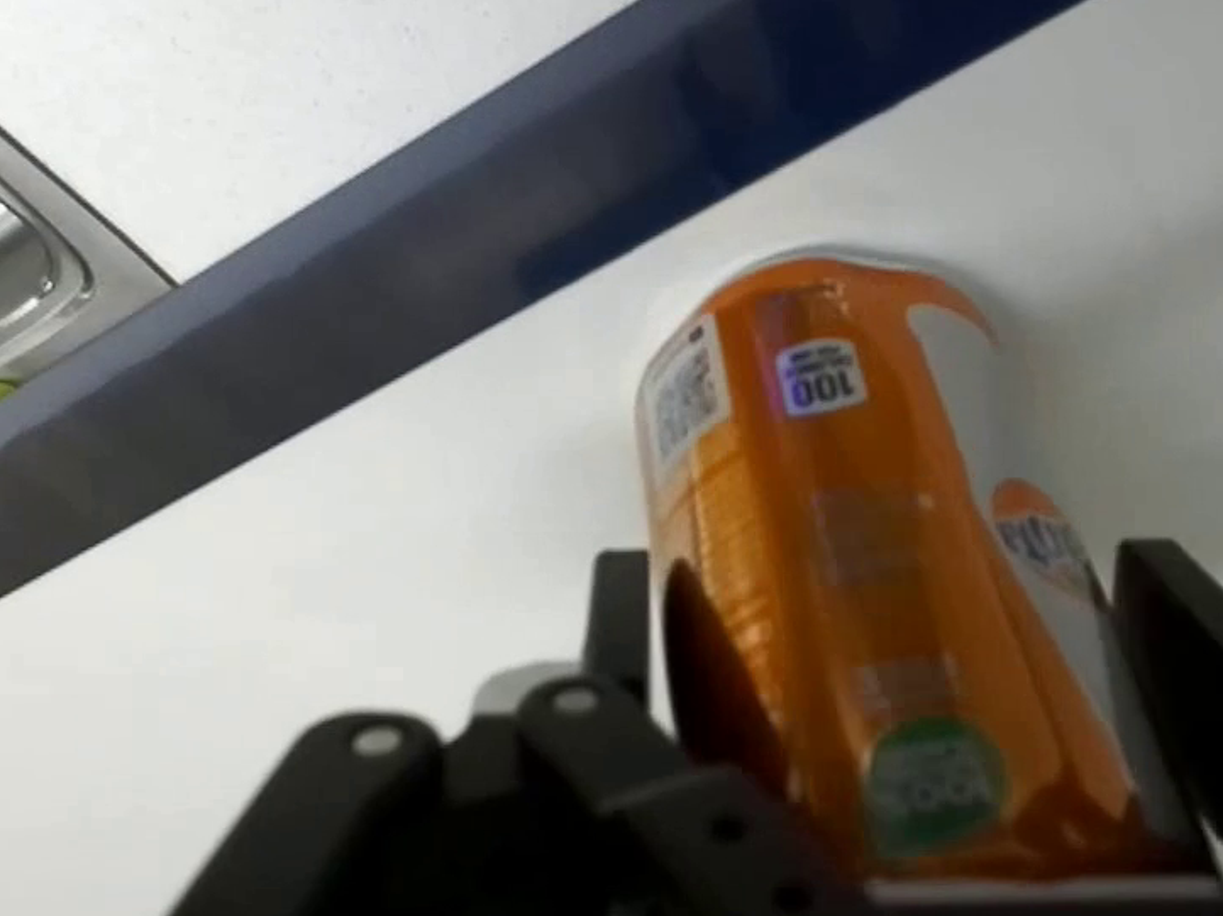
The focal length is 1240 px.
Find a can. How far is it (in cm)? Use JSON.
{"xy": [827, 439], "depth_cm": 15.3}
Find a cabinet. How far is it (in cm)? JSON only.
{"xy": [239, 339], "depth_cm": 23.4}
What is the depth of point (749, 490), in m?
0.154
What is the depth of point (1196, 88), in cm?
16.5
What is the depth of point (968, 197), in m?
0.174
